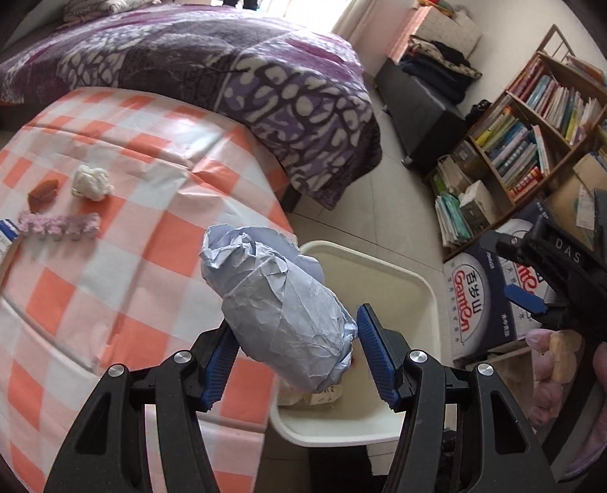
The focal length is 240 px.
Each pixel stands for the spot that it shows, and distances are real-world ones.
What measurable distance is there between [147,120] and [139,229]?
0.21 metres

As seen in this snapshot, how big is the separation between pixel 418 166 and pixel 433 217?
318mm

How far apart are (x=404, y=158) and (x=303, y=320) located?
1308mm

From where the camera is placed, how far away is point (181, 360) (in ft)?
0.23

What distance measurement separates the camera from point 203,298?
0.657ft

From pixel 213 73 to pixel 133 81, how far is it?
0.19 metres

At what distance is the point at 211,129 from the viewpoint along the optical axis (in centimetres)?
32.2

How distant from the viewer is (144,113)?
0.28 meters

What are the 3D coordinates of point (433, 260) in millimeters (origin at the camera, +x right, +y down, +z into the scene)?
(483, 49, 802)

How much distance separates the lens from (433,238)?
0.87 metres

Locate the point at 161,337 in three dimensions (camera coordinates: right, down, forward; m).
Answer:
(-0.121, 0.077, 0.169)

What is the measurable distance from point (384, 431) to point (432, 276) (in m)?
0.66

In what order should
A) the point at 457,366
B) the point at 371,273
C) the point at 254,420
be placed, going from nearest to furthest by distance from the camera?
the point at 254,420 → the point at 371,273 → the point at 457,366

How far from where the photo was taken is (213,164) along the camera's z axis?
28.6cm

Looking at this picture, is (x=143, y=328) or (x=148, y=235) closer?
(x=143, y=328)

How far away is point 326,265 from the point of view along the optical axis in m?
0.30

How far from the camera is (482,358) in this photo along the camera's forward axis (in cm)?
53.9

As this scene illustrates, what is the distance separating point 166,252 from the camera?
0.675ft

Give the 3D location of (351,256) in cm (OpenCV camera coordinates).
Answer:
(5.9, 1.2, 29.4)

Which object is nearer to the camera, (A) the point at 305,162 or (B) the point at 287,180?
(A) the point at 305,162

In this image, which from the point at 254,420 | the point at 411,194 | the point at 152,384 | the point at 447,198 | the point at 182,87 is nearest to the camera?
the point at 152,384

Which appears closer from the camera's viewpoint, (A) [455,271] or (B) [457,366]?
(B) [457,366]

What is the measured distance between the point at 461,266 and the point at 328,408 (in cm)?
64.0
